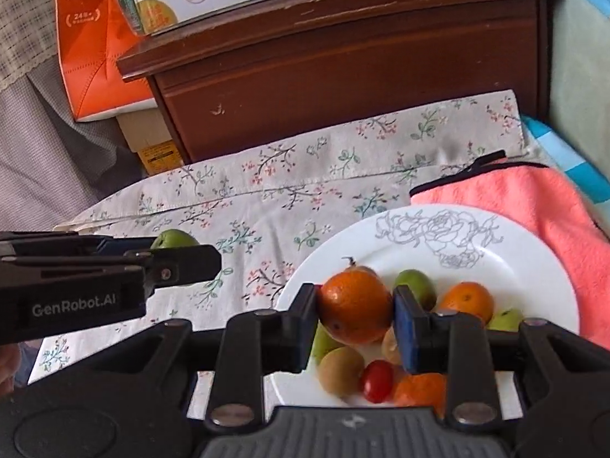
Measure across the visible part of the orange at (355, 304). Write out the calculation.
Actual size ≈ 2.7 cm
Opposite edges: (352, 265), (360, 344)
Apparent size = sqrt((360 - 352)^2 + (344 - 265)^2) = 79 px
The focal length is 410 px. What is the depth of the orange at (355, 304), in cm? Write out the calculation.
Distance from the camera = focal length * actual size / apparent size = 410 * 2.7 / 79 = 14.0 cm
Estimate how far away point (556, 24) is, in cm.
39.0
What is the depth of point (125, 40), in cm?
47.7
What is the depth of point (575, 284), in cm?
23.7
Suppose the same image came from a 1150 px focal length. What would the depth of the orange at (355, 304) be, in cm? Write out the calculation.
Distance from the camera = focal length * actual size / apparent size = 1150 * 2.7 / 79 = 39.3 cm
